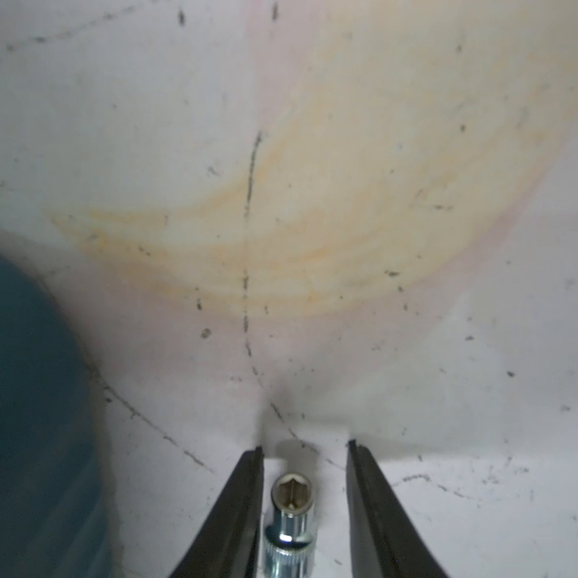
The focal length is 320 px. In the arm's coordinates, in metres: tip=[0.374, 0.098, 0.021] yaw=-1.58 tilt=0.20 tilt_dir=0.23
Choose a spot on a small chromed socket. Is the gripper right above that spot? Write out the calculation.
Small chromed socket: at (291, 526)
Where the gripper would land: (303, 451)
Offset right in the image: about -0.003 m
Offset up in the image: about -0.014 m
Image right, in the arm's axes = (cos(yaw), sin(yaw)) = (cos(-1.58), sin(-1.58)) = (-0.009, -1.000)
Image up, in the arm's axes = (-sin(yaw), cos(yaw)) = (1.000, -0.009)
Move = offset right * image right + offset up * image up = -0.003 * (-0.009, -1.000) + (-0.014) * (1.000, -0.009) = (-0.014, 0.003) m
Goal = tip + move = (0.374, 0.098) + (-0.014, 0.003) = (0.360, 0.101) m
Distance to move = sqrt((-0.014)^2 + 0.003^2) = 0.014 m
Lined up (within 0.02 m)? 0.014 < 0.02, so yes
